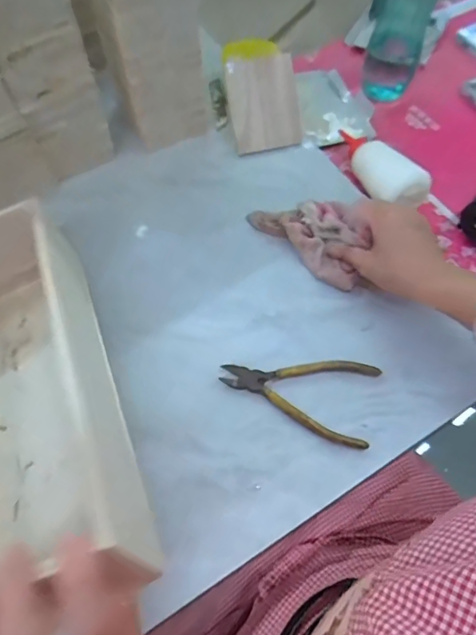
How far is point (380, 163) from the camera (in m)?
0.586
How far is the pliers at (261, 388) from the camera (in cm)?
46.6
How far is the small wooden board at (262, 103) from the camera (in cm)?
60.7
